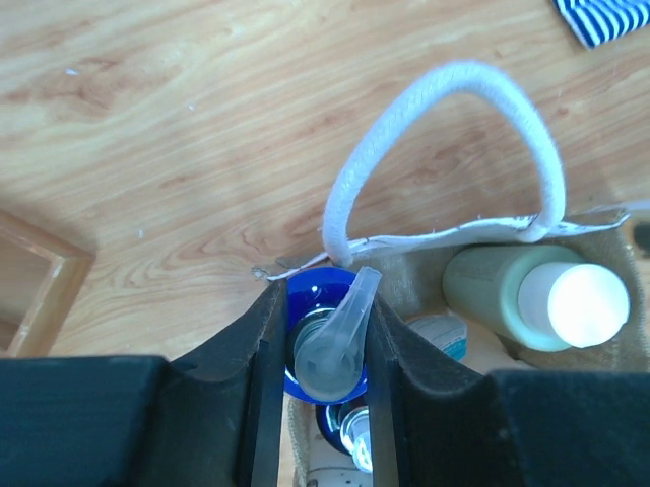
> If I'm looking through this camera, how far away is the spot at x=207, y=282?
37cm
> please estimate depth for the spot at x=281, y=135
37cm
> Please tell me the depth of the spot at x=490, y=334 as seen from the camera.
28cm
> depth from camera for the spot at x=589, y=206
38cm
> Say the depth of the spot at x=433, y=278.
37cm
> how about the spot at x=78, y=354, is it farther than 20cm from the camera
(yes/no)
yes
